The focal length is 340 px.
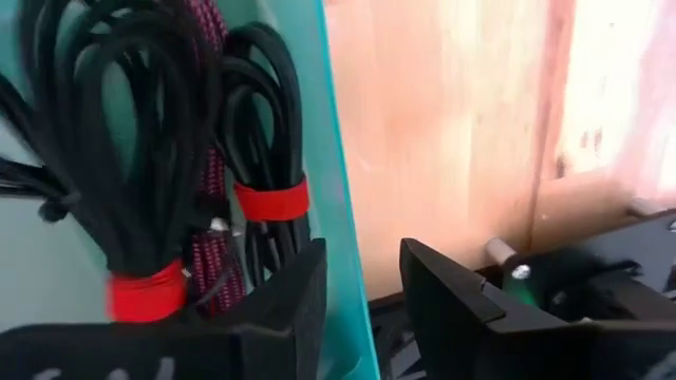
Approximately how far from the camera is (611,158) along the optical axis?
0.194 m

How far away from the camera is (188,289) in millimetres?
146

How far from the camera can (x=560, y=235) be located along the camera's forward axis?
213mm

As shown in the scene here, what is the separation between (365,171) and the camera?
16.3cm

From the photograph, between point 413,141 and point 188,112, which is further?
point 413,141

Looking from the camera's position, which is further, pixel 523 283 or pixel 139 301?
pixel 523 283

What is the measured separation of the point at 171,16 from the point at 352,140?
0.273ft

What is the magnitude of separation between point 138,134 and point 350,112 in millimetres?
84

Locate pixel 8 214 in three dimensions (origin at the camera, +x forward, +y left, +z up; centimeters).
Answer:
(13.5, 13.1, -0.9)

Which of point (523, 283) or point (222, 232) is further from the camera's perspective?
point (523, 283)

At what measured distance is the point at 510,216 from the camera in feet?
0.645

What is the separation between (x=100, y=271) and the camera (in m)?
0.153

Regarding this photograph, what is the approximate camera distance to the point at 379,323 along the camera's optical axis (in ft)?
0.625

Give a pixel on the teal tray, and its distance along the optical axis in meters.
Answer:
(336, 158), 0.152 meters

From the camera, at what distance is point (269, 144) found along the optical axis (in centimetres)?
13.5

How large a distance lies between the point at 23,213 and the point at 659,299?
11.60 inches

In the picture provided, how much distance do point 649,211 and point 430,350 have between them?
0.219 meters

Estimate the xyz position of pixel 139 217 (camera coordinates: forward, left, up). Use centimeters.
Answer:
(12.5, 7.3, -1.0)
